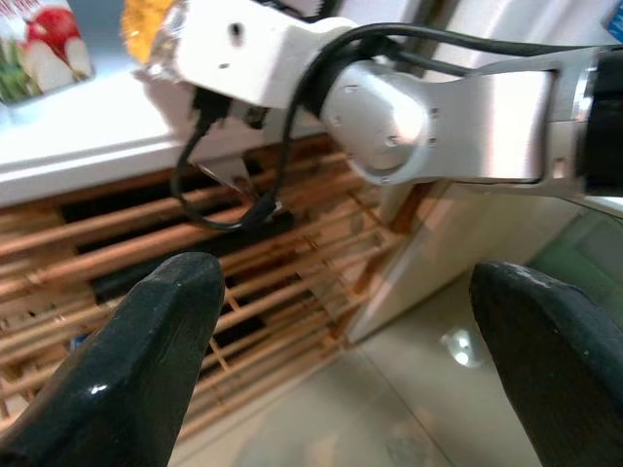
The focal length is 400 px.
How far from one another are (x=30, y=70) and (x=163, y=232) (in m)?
0.132

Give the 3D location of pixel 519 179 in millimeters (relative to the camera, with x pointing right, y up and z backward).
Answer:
(85, 23, -161)

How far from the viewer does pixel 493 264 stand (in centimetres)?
9.4

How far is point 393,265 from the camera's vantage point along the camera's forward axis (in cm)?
68.6

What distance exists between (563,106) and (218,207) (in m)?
0.240

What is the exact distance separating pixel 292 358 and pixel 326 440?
0.177 meters

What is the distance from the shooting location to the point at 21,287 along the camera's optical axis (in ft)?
0.773

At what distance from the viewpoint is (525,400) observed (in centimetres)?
7.9

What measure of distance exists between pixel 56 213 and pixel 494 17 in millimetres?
348

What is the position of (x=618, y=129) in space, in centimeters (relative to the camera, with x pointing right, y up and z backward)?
(10.6, 3.7, -13.4)

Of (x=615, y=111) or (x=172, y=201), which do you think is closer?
(x=615, y=111)

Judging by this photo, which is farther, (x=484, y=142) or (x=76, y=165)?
(x=76, y=165)

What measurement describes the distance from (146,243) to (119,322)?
22.2 cm

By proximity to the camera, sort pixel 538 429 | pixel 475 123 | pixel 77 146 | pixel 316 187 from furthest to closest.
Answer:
pixel 316 187, pixel 77 146, pixel 475 123, pixel 538 429

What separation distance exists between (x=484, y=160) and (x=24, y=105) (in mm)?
282

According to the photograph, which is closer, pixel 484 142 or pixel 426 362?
pixel 484 142

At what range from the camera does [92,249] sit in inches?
10.64

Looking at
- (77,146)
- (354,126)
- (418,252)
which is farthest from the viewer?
(418,252)

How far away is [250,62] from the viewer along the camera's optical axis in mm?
191

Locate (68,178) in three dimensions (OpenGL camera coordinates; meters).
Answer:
(-0.159, 0.037, -0.252)

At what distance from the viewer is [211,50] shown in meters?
0.185

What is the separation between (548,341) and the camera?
0.230 ft

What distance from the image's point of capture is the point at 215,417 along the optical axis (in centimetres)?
76.8
